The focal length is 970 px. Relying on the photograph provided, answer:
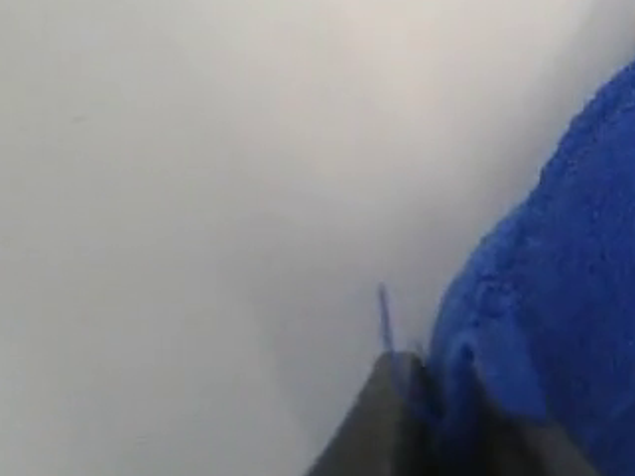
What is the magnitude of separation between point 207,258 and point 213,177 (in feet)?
0.044

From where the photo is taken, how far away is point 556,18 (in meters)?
0.198

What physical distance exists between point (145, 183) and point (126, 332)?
24mm

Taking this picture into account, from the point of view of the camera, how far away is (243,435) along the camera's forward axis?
15.8 cm

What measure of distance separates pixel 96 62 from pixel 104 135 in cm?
1.2

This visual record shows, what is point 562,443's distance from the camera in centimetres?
9.3

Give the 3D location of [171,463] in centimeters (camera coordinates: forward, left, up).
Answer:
(15.3, 2.1, -3.3)

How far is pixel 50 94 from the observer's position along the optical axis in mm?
158

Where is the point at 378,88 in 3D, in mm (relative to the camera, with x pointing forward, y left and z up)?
(177, -11, 27)

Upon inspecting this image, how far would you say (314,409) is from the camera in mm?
162

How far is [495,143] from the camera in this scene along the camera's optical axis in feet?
0.606

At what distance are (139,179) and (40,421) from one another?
39mm

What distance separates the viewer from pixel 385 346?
0.528ft

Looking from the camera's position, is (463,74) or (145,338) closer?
(145,338)

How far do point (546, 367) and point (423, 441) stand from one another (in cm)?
3.6

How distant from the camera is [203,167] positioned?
163mm

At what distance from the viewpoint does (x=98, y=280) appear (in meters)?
0.155

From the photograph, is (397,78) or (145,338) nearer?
(145,338)

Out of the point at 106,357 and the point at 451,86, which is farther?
the point at 451,86

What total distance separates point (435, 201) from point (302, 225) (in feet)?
0.086

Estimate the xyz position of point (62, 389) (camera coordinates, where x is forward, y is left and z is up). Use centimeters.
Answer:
(14.9, 3.6, -2.2)
